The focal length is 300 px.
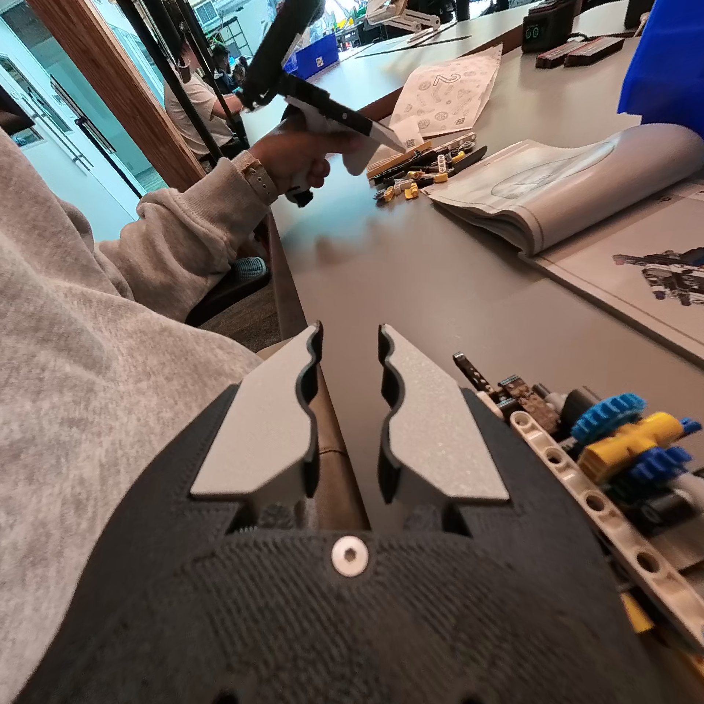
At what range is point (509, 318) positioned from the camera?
195 millimetres

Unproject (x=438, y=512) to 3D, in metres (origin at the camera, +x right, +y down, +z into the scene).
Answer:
(0.017, 0.032, 0.060)

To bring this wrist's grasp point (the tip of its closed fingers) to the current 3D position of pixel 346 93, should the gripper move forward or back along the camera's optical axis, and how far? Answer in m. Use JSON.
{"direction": "forward", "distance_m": 0.648}

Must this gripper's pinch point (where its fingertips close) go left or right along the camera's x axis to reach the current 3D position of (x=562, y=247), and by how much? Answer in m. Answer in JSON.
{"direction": "right", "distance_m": 0.152}

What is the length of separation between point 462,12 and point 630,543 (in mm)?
1798

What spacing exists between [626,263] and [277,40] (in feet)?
1.179

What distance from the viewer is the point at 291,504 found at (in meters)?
0.074

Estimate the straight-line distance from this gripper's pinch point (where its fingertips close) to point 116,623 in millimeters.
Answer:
127

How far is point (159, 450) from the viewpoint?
15.6 cm

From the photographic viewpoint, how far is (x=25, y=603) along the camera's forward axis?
0.322 feet

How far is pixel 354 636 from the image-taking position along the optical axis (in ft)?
0.136

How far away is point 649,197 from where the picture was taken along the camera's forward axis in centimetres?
21.3

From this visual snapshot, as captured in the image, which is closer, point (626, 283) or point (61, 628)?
point (61, 628)

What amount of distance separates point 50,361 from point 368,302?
0.203 metres

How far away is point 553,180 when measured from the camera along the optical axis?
22.2 cm

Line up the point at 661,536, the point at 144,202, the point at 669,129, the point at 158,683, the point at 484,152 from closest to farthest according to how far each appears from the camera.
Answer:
the point at 158,683, the point at 661,536, the point at 669,129, the point at 144,202, the point at 484,152

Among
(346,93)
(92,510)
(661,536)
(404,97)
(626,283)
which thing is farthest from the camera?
(346,93)

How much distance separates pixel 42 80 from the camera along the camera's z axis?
4018mm

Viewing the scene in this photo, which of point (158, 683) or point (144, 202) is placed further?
point (144, 202)

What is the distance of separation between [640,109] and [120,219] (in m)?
5.466

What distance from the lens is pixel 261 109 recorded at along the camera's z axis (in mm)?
1301

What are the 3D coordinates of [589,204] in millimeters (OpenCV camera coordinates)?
(162, -101, 202)

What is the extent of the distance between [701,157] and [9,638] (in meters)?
0.421

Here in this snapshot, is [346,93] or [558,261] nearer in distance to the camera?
[558,261]

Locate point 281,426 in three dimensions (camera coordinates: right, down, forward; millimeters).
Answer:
(-19, 20, 79)

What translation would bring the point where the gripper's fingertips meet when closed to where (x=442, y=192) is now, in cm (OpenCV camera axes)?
(9.8, -15.8, 16.7)

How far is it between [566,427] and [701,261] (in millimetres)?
157
